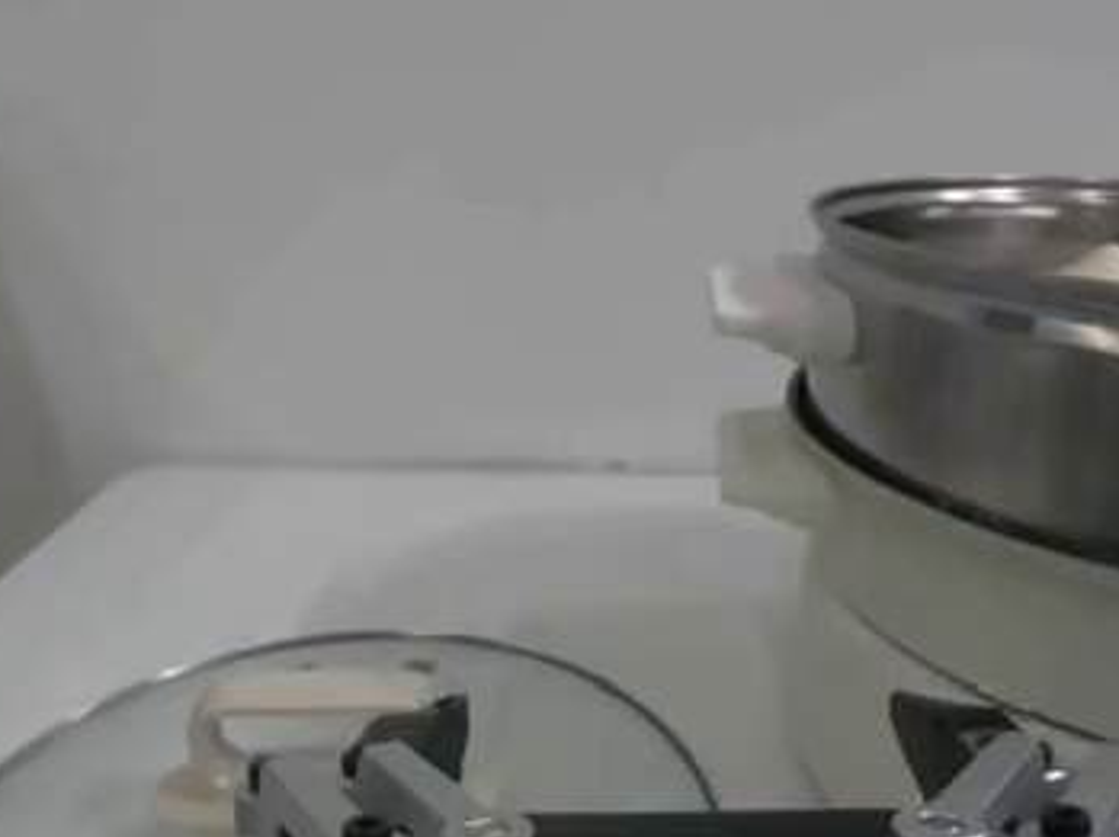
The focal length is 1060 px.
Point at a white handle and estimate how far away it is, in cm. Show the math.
Position in the image: (780, 306)
Edge pixels: (713, 311), (851, 311)
Size in pixels = 851 - 713 = 138 px
Actual size: about 4.5 cm
Distance from the camera = focal length * actual size / size in pixels = 1060 * 4.5 / 138 = 34.6 cm
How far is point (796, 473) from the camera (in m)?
0.372
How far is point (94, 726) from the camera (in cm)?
44.2
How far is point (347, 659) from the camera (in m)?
0.492
